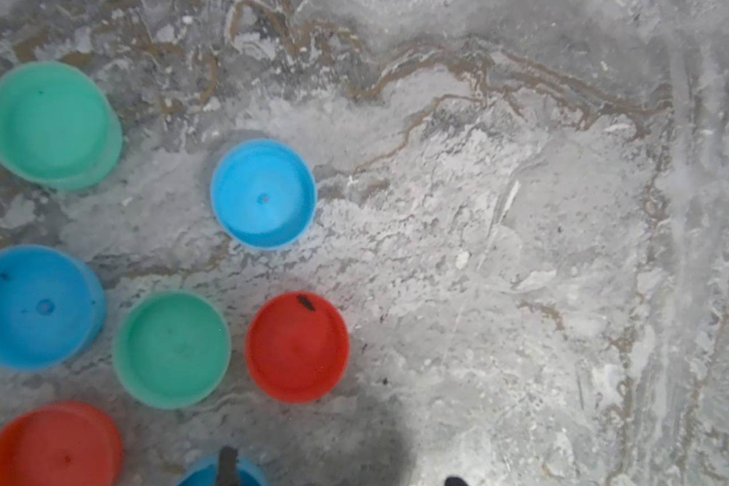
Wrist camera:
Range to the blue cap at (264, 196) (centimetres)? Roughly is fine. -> 10
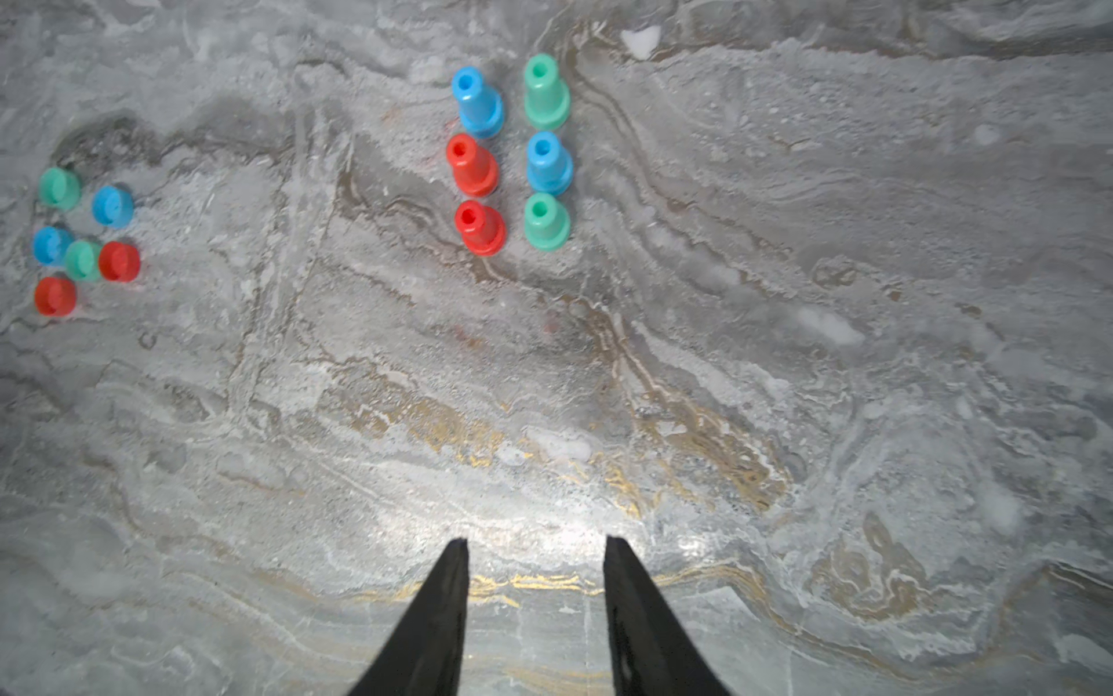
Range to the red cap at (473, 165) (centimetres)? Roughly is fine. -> 21
